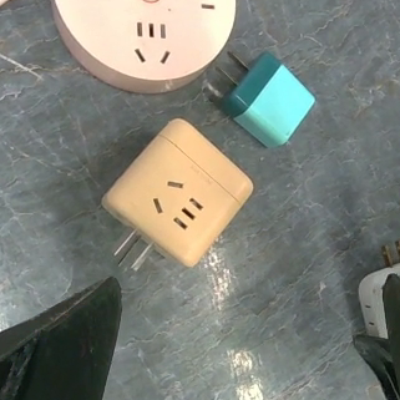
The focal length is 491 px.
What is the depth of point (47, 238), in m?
0.276
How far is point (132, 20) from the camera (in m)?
0.263
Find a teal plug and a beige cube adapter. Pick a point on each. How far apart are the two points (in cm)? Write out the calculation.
Teal plug: pixel (270, 100), depth ≈ 29.5 cm
Beige cube adapter: pixel (177, 192), depth ≈ 24.4 cm
Gap in the image plane ≈ 7.7 cm
Depth gap = 29.5 − 24.4 = 5.1 cm
Distance = √(gap in the image plane² + depth gap²) = √(7.7² + 5.1²) = 9.2 cm
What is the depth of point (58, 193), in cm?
27.7
